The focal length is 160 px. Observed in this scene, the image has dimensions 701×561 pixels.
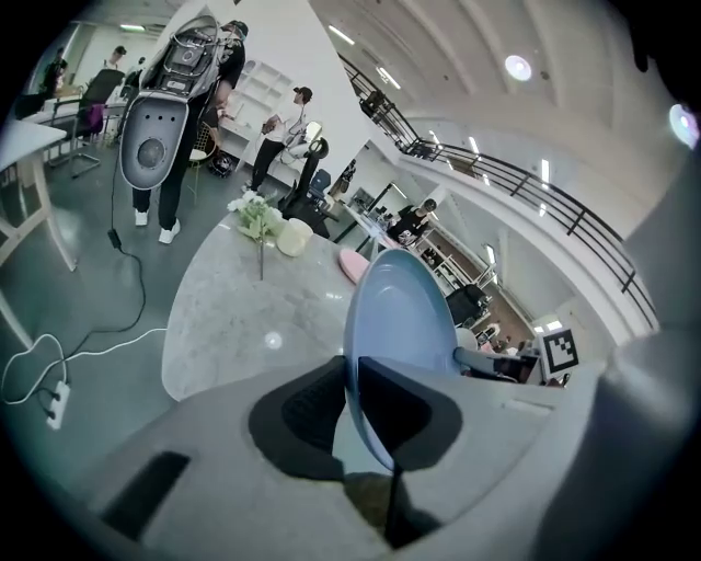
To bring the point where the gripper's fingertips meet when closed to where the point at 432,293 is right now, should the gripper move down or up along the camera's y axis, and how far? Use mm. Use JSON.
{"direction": "up", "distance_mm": 28}

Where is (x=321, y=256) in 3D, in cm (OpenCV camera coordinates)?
(-11.3, -7.3, 63.4)

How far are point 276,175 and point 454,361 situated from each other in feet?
12.421

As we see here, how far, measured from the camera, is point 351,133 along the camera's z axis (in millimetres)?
2913

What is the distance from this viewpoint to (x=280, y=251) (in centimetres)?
48.6

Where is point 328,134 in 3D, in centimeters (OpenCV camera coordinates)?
(-46.1, -291.3, 277.8)

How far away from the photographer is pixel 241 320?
0.884ft

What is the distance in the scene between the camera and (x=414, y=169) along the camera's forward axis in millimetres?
4296

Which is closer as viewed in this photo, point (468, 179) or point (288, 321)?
point (288, 321)

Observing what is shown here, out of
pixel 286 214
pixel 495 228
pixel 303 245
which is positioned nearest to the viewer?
pixel 303 245

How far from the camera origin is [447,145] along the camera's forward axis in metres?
3.829

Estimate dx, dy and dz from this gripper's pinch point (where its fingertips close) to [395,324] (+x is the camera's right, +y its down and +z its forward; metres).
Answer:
(0.040, -0.002, 0.057)

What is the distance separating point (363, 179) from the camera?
5.879 m

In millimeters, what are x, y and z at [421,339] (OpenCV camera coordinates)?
(87, 78, 187)

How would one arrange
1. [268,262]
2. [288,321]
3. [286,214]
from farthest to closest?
[286,214]
[268,262]
[288,321]

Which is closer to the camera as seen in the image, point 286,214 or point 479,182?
point 286,214

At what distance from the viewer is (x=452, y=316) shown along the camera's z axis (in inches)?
66.21

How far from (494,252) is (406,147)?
14.908 feet

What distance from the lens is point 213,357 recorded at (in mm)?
195

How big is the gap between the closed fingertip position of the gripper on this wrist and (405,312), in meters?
0.092

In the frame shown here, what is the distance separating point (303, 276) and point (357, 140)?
3.992 m

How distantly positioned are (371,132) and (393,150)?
1016 mm

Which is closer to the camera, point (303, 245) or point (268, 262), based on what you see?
point (268, 262)

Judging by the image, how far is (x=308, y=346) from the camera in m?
0.330

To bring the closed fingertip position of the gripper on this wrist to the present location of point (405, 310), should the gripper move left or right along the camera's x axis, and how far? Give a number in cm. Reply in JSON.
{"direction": "right", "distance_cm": 5.6}

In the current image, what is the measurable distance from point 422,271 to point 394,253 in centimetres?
5.8

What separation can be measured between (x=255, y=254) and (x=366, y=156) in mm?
6542
